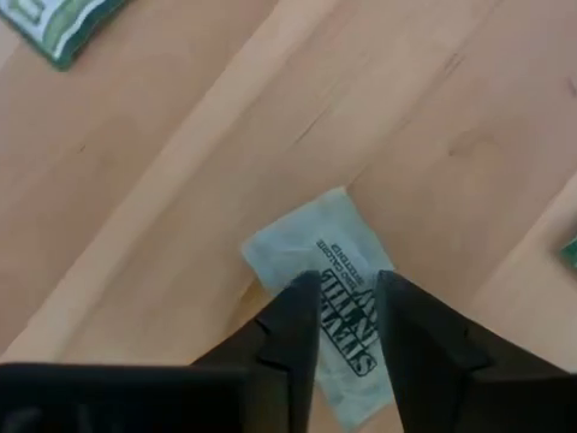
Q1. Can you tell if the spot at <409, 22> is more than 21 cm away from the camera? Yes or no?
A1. no

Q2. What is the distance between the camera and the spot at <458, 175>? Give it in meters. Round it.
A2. 0.10 m

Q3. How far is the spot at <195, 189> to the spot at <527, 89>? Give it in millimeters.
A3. 94 mm

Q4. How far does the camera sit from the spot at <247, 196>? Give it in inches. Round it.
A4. 4 in

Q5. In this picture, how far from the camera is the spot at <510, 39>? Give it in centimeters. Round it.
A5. 10 cm

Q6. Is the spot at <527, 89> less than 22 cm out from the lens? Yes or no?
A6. yes

